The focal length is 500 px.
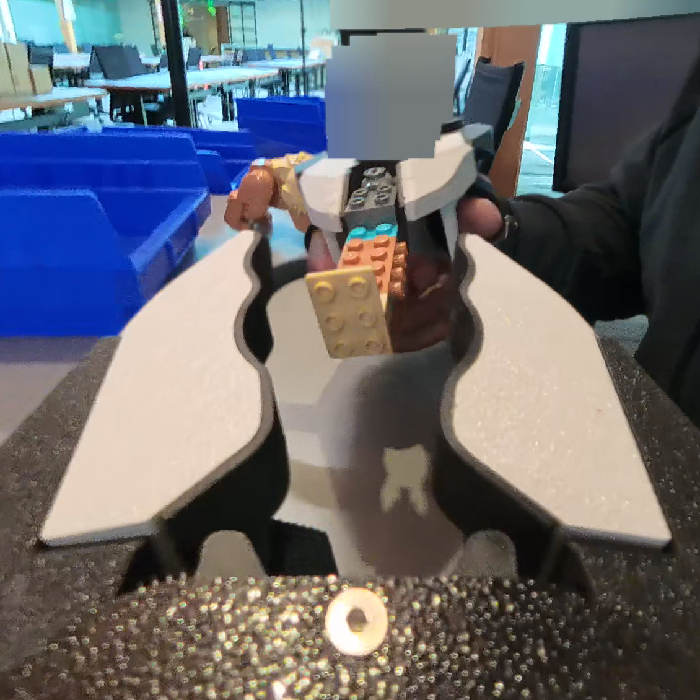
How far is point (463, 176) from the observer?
0.175 m

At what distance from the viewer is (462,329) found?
0.102 metres

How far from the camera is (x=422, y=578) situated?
0.656 ft

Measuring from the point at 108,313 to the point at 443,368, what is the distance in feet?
0.713

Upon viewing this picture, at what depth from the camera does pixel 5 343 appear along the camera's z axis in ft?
1.078

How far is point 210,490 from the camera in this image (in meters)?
0.068

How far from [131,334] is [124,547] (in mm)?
41

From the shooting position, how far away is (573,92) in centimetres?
80.1

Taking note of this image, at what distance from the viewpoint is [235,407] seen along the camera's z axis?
7.9cm

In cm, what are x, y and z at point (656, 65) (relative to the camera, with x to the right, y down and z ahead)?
(46.0, -42.8, 68.4)

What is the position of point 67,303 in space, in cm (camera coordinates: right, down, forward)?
(-17.9, -3.2, 32.0)

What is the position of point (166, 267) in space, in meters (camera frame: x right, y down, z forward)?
(-0.133, -0.063, 0.362)

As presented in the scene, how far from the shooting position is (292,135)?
0.822 meters

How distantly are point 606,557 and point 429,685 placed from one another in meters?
0.027

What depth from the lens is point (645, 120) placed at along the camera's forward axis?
0.718 metres
